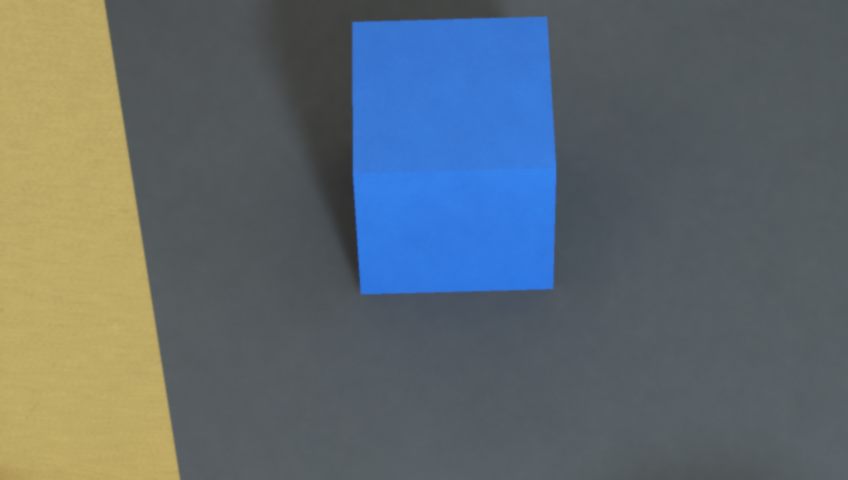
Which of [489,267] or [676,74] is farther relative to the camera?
[676,74]

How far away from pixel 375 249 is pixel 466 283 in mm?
24

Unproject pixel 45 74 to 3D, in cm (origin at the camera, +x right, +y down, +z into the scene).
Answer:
(-25.6, -11.2, 191.7)

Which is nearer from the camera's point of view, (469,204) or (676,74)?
(469,204)

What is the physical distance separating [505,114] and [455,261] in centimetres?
3.8

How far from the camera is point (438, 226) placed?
0.627 metres

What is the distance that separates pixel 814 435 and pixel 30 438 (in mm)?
1166

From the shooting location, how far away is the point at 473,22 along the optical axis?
63.7 cm

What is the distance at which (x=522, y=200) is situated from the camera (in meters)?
0.620

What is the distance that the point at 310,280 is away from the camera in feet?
2.128

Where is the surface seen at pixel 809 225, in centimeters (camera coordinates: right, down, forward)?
(8.9, -0.3, 65.5)

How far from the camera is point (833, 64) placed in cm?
68.5

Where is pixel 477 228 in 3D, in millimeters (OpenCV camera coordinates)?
(12, -3, 627)

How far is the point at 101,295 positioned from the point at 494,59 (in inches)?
47.04

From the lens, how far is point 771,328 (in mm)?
638

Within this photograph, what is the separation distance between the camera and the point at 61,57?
1.926 m

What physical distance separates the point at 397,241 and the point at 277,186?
0.047 metres

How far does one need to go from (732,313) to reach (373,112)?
0.309 ft

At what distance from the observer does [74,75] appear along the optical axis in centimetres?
191.5

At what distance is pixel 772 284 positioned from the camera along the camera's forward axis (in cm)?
64.5
